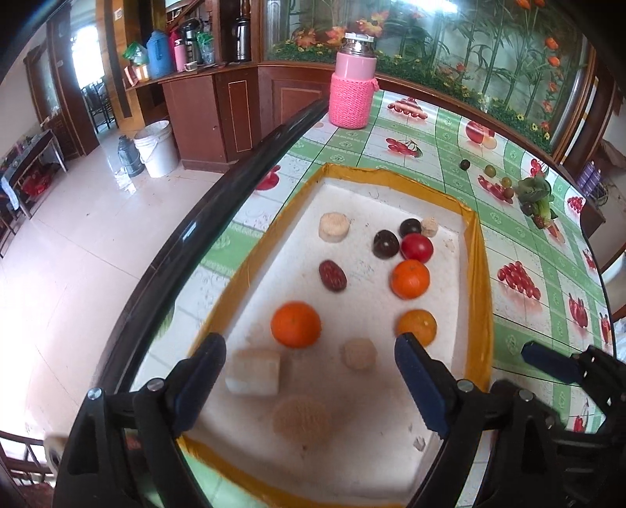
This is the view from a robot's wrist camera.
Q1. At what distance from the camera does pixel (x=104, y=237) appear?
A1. about 114.2 centimeters

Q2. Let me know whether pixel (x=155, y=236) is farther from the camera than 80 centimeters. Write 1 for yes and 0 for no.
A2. 1

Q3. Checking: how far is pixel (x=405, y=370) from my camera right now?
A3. about 9.2 centimeters

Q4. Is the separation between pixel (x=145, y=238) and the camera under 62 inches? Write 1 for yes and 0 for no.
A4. 1

